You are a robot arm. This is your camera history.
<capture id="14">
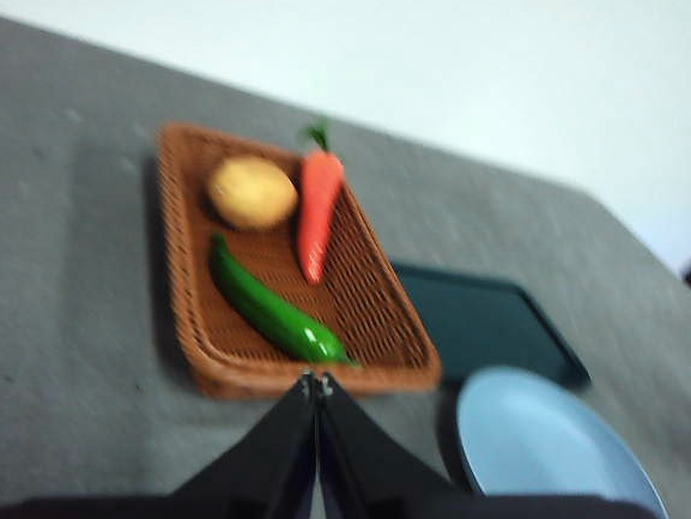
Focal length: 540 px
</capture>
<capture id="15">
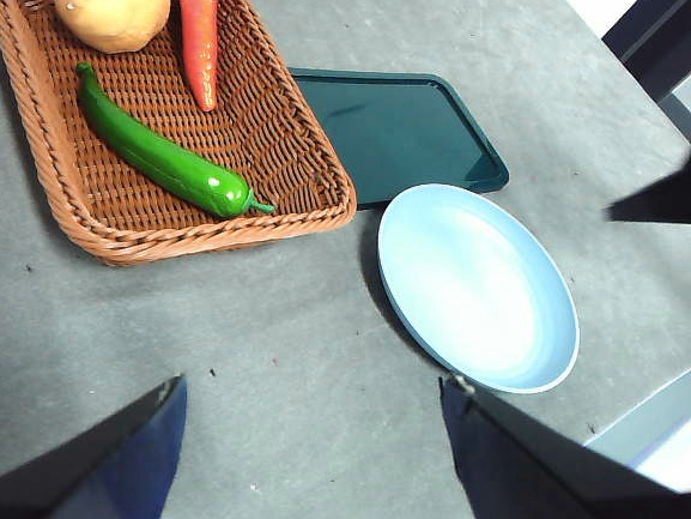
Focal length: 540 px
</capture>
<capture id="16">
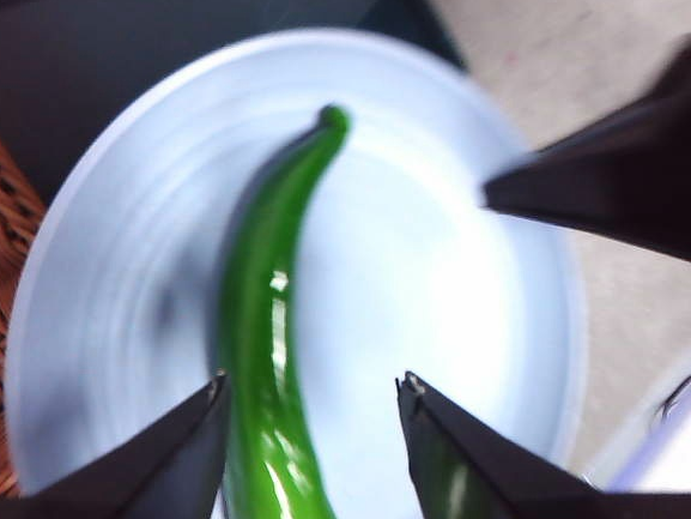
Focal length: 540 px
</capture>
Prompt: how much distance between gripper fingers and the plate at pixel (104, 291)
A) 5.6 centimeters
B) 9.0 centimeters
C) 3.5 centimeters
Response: B

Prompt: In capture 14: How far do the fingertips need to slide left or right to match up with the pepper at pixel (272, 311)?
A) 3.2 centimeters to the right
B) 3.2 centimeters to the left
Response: B

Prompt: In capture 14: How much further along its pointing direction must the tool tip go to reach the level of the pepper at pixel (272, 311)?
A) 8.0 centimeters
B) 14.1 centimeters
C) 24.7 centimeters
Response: C

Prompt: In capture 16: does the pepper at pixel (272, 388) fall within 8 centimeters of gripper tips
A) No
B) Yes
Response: B

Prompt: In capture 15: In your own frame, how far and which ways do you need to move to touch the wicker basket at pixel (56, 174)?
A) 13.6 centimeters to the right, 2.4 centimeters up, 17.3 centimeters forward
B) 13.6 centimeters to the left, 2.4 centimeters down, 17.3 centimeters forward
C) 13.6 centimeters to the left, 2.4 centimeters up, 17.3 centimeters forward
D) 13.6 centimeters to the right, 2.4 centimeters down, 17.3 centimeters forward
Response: C

